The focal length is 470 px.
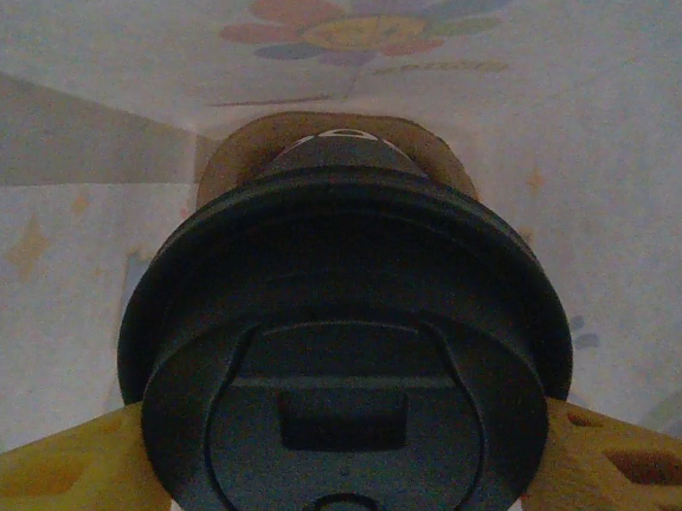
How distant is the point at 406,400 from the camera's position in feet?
0.246

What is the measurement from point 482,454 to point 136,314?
0.068m

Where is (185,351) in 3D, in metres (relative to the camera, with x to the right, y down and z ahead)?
(-0.025, 0.015, 0.074)

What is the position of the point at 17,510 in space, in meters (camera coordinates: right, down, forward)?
(-0.041, 0.032, 0.058)

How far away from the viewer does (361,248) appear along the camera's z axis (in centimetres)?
8.0

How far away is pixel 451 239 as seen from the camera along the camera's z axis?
88 millimetres

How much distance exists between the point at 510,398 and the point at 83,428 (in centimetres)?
7.2

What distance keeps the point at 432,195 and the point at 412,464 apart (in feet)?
0.153

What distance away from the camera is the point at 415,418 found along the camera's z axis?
0.076 metres

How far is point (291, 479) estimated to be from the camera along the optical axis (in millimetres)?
80

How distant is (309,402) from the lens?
3.00 inches

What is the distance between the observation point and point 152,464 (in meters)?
0.080

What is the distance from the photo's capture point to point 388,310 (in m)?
0.071

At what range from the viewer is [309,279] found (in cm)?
7.6

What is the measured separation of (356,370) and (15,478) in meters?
0.053

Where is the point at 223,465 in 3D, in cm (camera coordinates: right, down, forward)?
(-2.0, 3.5, 7.7)
